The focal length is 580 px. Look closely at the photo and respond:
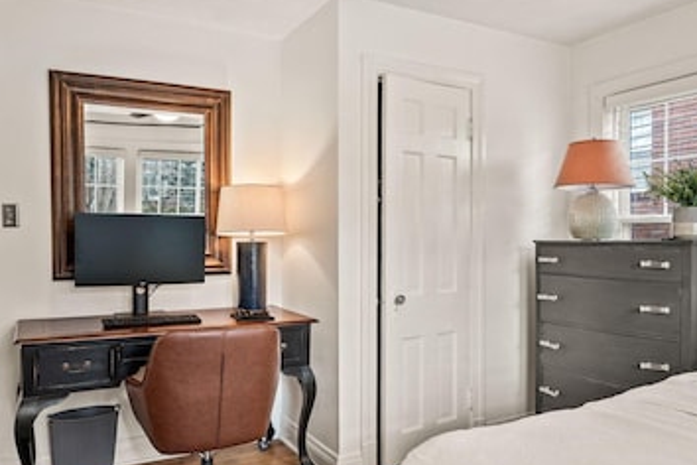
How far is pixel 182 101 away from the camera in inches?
131

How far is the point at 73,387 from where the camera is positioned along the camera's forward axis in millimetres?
2495

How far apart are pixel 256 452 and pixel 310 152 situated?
69.1 inches

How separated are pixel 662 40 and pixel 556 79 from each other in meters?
0.66

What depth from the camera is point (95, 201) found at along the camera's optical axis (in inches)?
123

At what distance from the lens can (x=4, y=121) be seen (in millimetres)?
2915

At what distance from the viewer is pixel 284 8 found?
3.15 metres

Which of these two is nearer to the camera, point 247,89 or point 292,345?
point 292,345

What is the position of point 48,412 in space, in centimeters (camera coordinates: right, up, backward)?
(-156, -94, -299)

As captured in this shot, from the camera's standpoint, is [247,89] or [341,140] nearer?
[341,140]

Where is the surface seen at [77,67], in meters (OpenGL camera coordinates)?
(-1.43, 0.86, -3.08)

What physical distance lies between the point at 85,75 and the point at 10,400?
5.63ft

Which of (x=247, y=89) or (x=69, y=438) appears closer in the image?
(x=69, y=438)

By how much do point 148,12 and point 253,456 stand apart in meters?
2.54

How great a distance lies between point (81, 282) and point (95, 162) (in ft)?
2.21

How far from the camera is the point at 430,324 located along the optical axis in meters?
3.22

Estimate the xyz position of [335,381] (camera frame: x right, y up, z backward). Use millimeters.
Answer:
(-67, -774, -2991)

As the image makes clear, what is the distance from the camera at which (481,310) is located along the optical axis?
342cm

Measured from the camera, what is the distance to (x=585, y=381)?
2996 mm

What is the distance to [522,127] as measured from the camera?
3.63 metres

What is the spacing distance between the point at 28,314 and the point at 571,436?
105 inches
